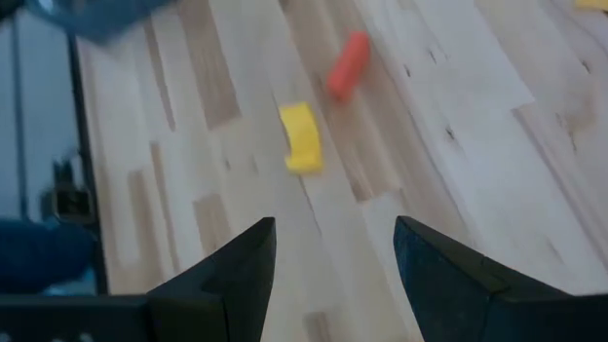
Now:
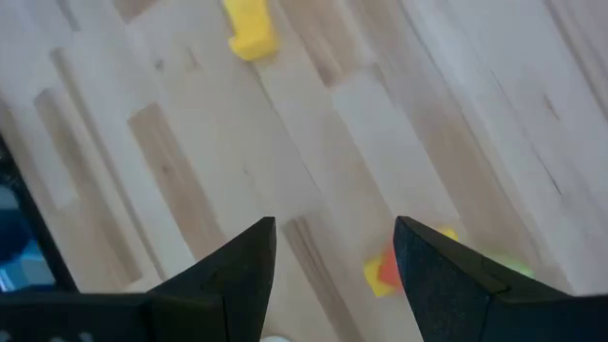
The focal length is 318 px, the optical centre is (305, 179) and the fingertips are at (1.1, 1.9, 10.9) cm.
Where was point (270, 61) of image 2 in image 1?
[315, 177]
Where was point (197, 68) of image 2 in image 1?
[256, 173]
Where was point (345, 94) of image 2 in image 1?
[372, 209]
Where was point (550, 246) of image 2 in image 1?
out of view
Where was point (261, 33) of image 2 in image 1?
[310, 158]
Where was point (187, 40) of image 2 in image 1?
[253, 151]
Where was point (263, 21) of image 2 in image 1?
[313, 149]
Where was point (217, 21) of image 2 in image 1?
[280, 142]
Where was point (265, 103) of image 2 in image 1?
[306, 209]
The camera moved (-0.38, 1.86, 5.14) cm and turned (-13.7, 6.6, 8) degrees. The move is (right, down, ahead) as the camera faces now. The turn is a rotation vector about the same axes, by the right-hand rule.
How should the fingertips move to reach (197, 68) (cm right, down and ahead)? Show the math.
Match in image 1: (256, 173)
Lens distortion: small
Without the rotation = (256, 173) rotated by (13.7, -6.6, -8) degrees = (209, 104)
Disparity in y = 104 - 68 = 36 px
Pixels from centre = 104 - 179 = -75 px
Depth = (focal length × move down - pixels from centre × move ahead) / disparity = (318 × 1.86 - (-75) × 5.14) / 36 = (591.48 - (-385.5)) / 36 = 976.98 / 36 = 27.1 cm
Right of the camera = (x - centre x) × depth / focal length = (197 - 305) × 27.1 / 318 = -9.2 cm
Down from the camera = (y - centre y) × depth / focal length = (68 - 179) × 27.1 / 318 = -9.5 cm
Offset = (right, down, depth) - fingertips = (-9.2, -9.5, 27.1) - (1.1, 1.9, 10.9) = (-10.3, -11.4, 16.2) cm
Between the fingers? no
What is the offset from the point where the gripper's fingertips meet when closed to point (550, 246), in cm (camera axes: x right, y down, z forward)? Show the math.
Match in image 1: out of view, so can't triangulate
Estimated depth ≈ 22.3 cm
Right of the camera ≈ 17.4 cm
Down from the camera ≈ 4.8 cm
Offset = (right, down, depth) - fingertips = (17.4, 4.8, 22.3) - (1.1, 1.9, 10.9) = (16.3, 2.9, 11.4) cm
Between the fingers? no
